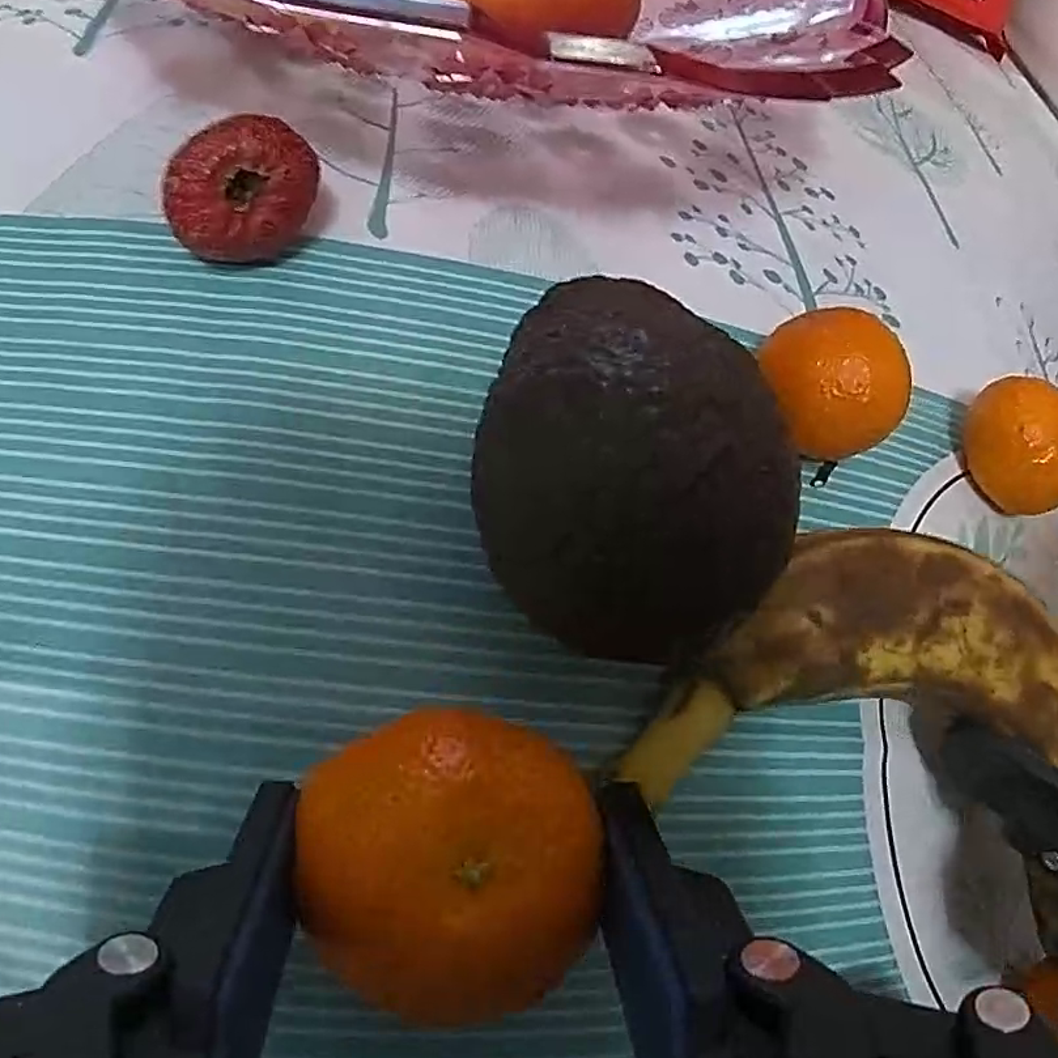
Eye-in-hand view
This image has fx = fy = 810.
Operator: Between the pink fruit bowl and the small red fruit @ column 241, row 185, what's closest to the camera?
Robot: the small red fruit
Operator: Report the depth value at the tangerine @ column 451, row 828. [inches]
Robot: 3.9 inches
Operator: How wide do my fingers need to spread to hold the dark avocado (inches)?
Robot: 2.1 inches
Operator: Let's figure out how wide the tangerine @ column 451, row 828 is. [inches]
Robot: 1.6 inches
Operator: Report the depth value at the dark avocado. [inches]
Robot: 4.3 inches
